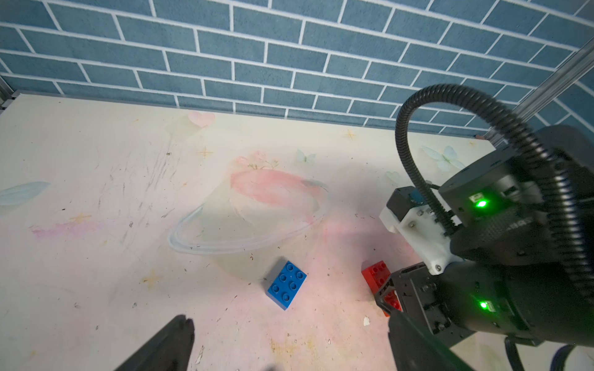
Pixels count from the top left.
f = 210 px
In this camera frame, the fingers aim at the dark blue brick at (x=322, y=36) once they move up.
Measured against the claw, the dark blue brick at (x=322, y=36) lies right.
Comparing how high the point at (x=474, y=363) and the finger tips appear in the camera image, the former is lower.
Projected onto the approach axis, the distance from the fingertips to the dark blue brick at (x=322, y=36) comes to 15.8in.
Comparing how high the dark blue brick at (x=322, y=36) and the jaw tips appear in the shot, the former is higher.
